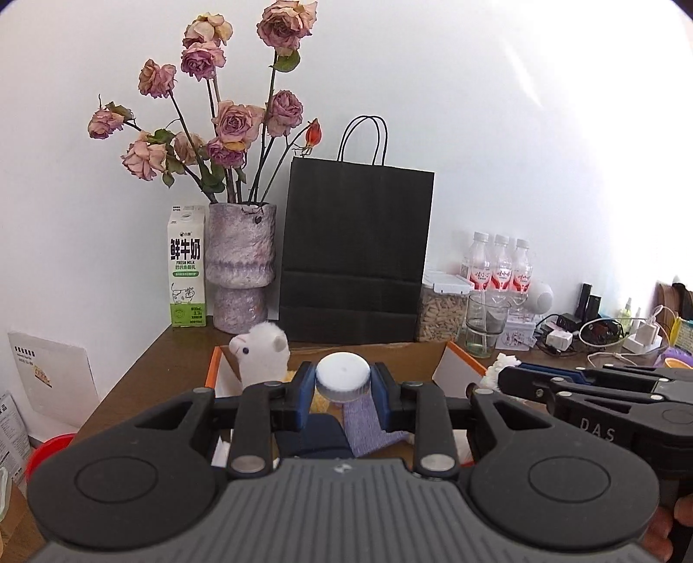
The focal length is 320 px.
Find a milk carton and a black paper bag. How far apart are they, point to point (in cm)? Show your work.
Milk carton: pixel (187, 266), depth: about 55.3 cm
Black paper bag: pixel (355, 255), depth: about 56.3 cm
Offset across the image: about 31.1 cm
Depth offset = 56.3 - 55.3 = 1.0 cm
Distance = sqrt(offset across the image^2 + depth offset^2) = sqrt(31.1^2 + 1.0^2) = 31.1 cm
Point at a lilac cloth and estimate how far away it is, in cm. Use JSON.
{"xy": [362, 422], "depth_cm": 35.5}
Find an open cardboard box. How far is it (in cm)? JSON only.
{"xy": [457, 360], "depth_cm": 43.2}
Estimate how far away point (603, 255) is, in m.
0.725
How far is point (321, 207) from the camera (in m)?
0.541
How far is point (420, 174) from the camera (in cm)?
52.6
